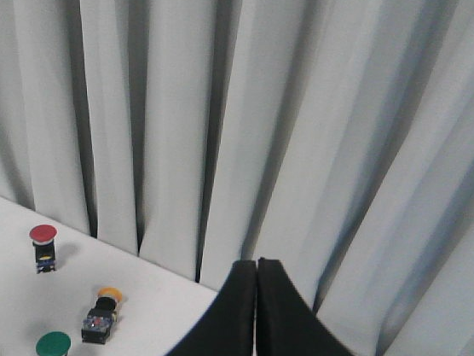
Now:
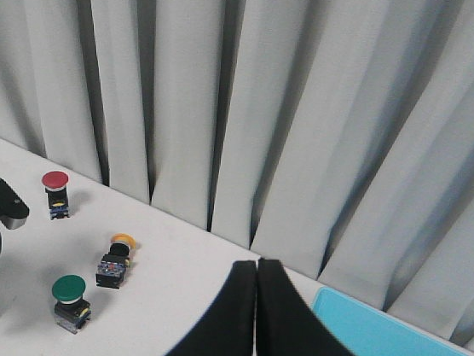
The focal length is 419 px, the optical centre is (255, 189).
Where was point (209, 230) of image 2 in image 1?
[197, 281]
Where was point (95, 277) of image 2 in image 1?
[80, 333]
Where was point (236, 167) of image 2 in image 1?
[224, 218]
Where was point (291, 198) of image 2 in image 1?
[279, 247]
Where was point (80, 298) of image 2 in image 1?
[65, 355]
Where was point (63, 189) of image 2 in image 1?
[51, 242]
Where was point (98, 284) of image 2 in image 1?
[83, 340]
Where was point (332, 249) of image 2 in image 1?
[321, 300]
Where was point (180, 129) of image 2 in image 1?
[169, 181]
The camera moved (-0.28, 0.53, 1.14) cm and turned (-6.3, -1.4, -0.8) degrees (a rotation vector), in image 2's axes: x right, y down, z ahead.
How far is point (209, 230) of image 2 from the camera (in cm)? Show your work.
Match in image 1: (197, 281)
Lens distortion: small
Without the rotation = (197, 281) rotated by (6.3, 1.4, 0.8) degrees = (207, 233)
Disparity in y = 233 - 230 = 3 px, too small to triangulate
Depth by eye ≈ 75.7 cm
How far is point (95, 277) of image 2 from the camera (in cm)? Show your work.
Match in image 1: (80, 333)
Lens distortion: small
Without the rotation = (80, 333) rotated by (6.3, 1.4, 0.8) degrees = (95, 280)
Disparity in y = 280 - 277 = 3 px, too small to triangulate
Depth by eye ≈ 63.2 cm
